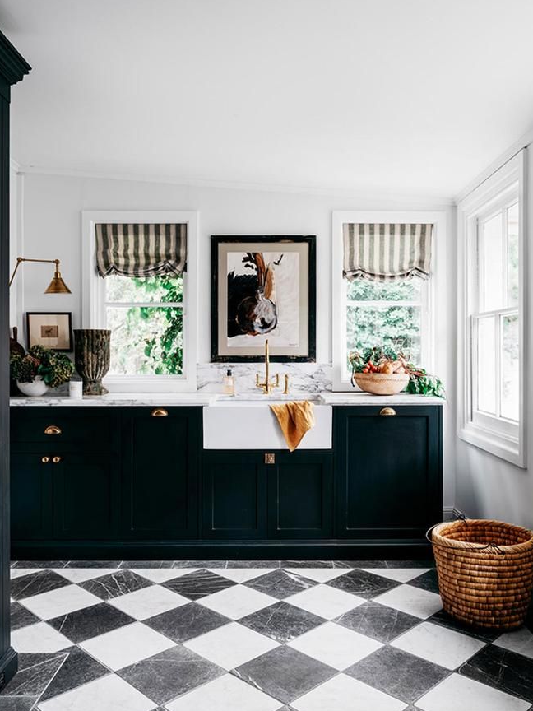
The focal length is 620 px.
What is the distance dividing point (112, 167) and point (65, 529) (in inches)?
95.2

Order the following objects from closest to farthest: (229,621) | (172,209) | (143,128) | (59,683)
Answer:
(59,683) → (229,621) → (143,128) → (172,209)

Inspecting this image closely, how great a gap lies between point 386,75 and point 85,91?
1.43 m

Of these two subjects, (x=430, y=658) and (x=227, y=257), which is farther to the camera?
(x=227, y=257)

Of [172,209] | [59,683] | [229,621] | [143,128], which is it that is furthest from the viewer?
[172,209]

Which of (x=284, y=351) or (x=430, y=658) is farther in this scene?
(x=284, y=351)

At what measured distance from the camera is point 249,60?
2.62m

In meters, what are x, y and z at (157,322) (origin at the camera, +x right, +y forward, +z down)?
(-0.80, 4.51, -0.24)

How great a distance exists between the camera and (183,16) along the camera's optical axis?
2.27m

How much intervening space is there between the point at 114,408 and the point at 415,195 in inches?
102

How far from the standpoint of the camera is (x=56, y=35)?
2448mm

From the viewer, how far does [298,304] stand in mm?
4455

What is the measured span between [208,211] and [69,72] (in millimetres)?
1757

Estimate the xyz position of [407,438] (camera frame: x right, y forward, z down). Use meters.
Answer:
(0.88, 3.85, 0.52)

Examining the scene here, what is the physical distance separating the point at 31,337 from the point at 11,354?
0.78ft

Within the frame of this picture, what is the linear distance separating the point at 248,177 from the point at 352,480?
218 cm

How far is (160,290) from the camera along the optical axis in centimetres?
451

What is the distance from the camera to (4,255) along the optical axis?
2376 mm

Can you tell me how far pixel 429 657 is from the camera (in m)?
2.59

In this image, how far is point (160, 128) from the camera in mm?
3475

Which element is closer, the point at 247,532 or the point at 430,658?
the point at 430,658

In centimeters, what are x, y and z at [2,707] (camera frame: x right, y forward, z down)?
(-95, 220, 127)

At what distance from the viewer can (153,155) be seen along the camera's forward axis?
155 inches
